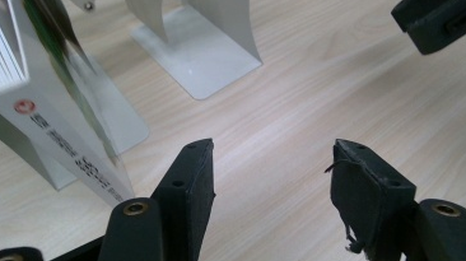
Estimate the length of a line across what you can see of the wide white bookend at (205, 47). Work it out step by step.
Real size ~ 12.3 cm
Opposite edges: (143, 47), (255, 47)
Size in the image = 255 - 143 = 112 px
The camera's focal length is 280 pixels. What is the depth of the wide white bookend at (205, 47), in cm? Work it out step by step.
Distance = focal length * real size / size in the image = 280 * 12.3 / 112 = 30.8 cm
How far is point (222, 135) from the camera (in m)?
0.25
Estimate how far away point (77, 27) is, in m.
0.31
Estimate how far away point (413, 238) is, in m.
0.07
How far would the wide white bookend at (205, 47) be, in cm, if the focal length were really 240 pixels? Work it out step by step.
Distance = focal length * real size / size in the image = 240 * 12.3 / 112 = 26.4 cm
